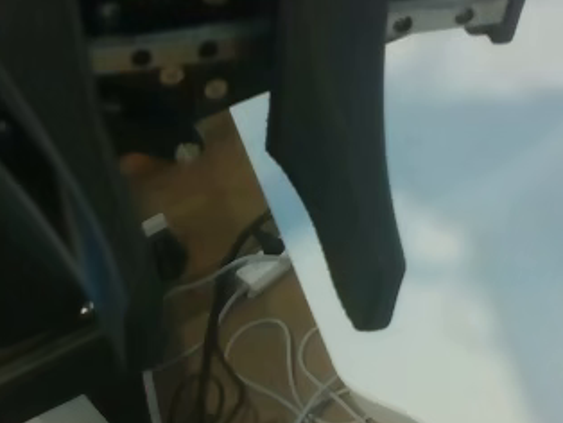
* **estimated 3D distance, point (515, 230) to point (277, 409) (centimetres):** 125
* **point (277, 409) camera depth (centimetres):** 167
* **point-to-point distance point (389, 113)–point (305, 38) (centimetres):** 38
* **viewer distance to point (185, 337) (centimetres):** 191
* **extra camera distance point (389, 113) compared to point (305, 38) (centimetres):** 38
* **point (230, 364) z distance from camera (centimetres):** 181
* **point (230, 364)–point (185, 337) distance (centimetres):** 14
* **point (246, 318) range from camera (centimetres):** 189
